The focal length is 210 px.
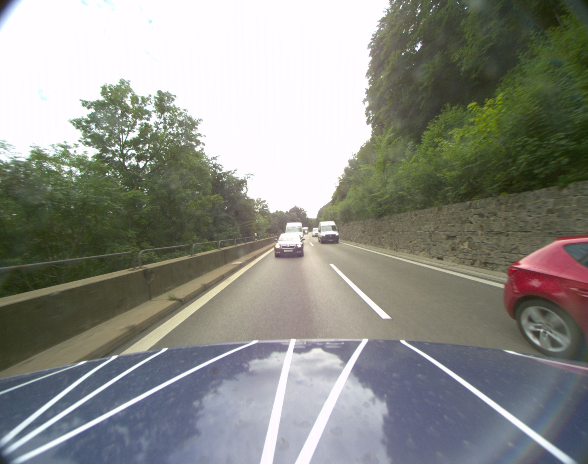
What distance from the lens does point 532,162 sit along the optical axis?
569 centimetres

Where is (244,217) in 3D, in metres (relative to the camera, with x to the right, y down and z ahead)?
(-8.97, -2.59, 38.49)

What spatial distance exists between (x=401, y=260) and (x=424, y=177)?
4406 mm

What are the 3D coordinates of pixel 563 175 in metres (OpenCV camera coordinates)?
(6.98, -1.46, 5.56)

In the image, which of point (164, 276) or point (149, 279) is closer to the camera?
point (149, 279)

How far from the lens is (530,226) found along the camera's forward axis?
5846 mm

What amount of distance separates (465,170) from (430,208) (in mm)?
3110

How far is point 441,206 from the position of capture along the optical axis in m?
9.84

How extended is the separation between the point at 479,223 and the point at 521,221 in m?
1.40

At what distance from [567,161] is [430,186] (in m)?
5.13

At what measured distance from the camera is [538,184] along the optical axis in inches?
238

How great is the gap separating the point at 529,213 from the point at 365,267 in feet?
17.3

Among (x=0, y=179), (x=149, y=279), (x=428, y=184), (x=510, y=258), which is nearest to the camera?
(x=510, y=258)

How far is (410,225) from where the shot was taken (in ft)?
40.0

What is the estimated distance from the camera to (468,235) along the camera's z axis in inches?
311

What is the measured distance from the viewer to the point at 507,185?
22.7 feet

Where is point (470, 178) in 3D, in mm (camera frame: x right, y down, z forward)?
(6879, -2084, 8368)

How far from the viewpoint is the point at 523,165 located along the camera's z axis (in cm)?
580

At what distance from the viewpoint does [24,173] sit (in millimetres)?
6895

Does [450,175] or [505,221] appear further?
[450,175]

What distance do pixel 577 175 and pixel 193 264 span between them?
1073 centimetres

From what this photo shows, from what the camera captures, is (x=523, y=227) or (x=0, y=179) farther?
(x=0, y=179)

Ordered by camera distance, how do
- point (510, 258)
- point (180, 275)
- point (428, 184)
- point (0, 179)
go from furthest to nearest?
point (428, 184), point (0, 179), point (180, 275), point (510, 258)
